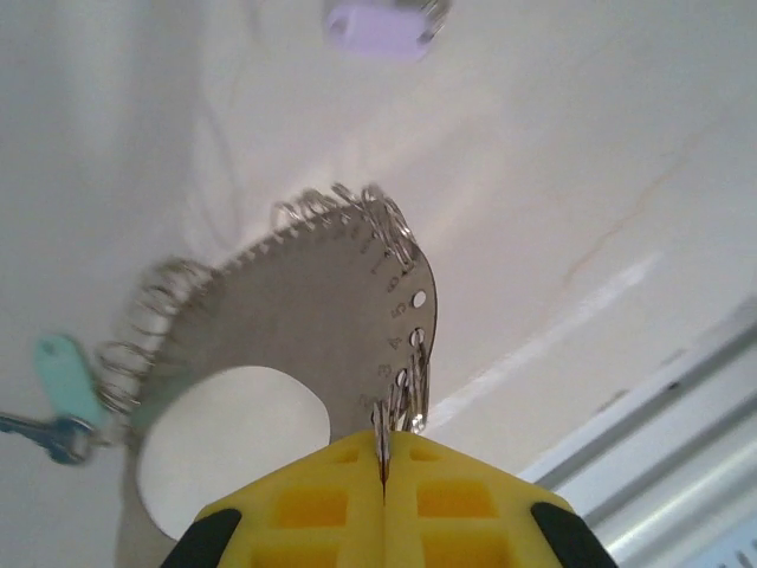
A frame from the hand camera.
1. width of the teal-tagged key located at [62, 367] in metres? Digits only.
0.023
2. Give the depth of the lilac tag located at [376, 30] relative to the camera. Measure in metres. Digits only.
0.210
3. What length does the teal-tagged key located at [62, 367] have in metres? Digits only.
0.045
